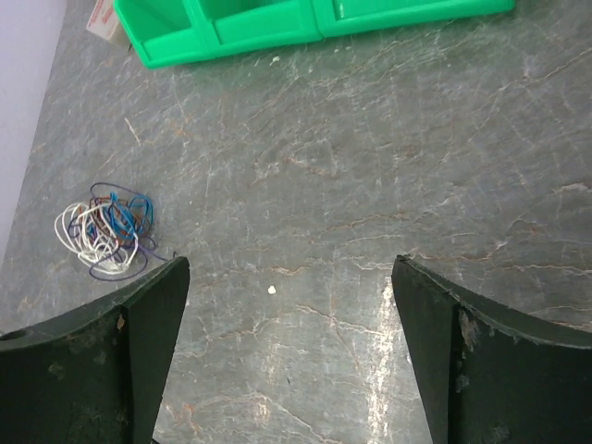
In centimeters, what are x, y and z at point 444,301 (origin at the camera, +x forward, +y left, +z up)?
(10.1, -4.2, -2.2)

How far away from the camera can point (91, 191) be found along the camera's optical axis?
0.49m

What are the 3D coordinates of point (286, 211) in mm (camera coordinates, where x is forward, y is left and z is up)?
(282, 6, 9)

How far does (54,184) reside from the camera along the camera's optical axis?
577mm

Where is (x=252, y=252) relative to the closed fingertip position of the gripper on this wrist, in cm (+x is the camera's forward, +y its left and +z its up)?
(14.5, 3.1, -0.6)

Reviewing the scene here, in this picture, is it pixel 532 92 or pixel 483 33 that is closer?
pixel 532 92

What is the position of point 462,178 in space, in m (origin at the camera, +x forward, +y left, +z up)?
(0.209, -0.098, 0.025)

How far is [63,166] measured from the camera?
1.867ft

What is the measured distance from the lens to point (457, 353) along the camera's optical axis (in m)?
0.09

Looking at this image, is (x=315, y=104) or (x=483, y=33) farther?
(x=315, y=104)

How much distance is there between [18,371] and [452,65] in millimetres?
253

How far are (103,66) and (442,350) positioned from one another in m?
0.63

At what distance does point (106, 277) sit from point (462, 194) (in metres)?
0.39

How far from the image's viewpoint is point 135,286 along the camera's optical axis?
112 mm

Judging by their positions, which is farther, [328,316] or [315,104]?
[315,104]

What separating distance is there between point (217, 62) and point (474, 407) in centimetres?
37.8

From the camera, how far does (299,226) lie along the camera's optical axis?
272 mm

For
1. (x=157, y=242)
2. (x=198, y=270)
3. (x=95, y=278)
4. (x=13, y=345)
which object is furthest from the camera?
(x=95, y=278)

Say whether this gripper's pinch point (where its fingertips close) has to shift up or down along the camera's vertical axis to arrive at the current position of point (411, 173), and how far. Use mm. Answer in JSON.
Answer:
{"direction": "up", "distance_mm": 49}

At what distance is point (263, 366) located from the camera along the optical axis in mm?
267

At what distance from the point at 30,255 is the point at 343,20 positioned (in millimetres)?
604

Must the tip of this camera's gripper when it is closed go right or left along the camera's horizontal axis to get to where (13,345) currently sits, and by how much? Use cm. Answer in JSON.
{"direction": "left", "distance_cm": 5.1}

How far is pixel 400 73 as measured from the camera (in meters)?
0.25

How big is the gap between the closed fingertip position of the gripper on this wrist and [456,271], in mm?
107

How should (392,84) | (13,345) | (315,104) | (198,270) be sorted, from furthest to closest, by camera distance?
(198,270)
(315,104)
(392,84)
(13,345)

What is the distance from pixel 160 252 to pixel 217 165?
0.11m

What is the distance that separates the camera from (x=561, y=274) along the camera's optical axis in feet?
0.57
